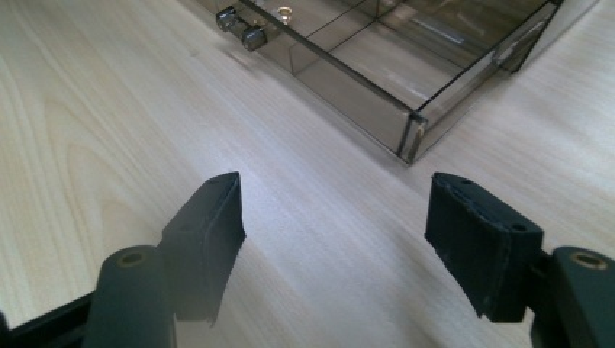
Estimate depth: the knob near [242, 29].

0.166 m from the camera.

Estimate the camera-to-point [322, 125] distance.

0.147 m.

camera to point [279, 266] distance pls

0.114 m, roughly.

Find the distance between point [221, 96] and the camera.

Estimated at 0.160 m.

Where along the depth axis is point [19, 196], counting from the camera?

I'd say 0.134 m.

